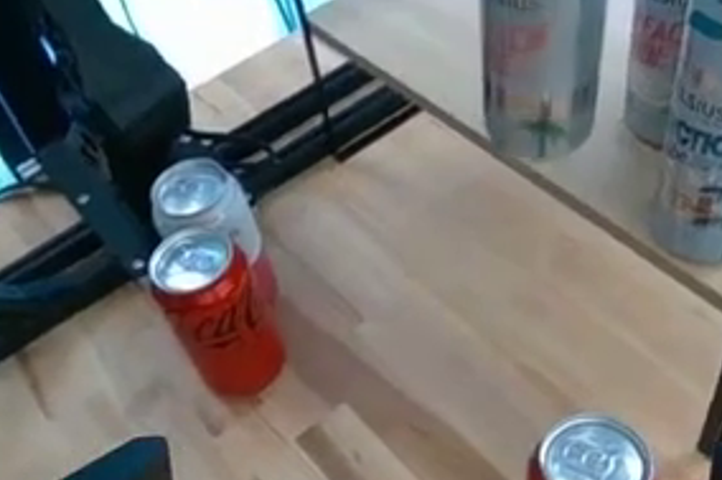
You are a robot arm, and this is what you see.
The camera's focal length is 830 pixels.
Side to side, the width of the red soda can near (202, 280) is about 0.056 m.
